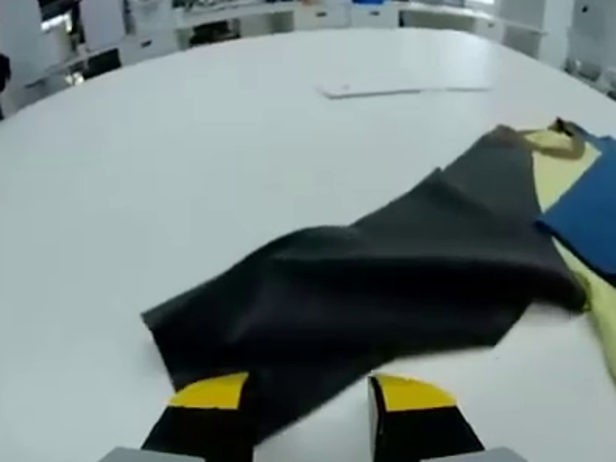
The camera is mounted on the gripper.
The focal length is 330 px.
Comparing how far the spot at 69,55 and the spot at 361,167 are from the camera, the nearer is the spot at 361,167.
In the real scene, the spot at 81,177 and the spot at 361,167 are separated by 0.289 meters, point to point.
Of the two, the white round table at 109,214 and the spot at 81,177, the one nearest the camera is the white round table at 109,214.
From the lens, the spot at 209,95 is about 0.425 meters away.
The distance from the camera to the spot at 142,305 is 0.172 meters.
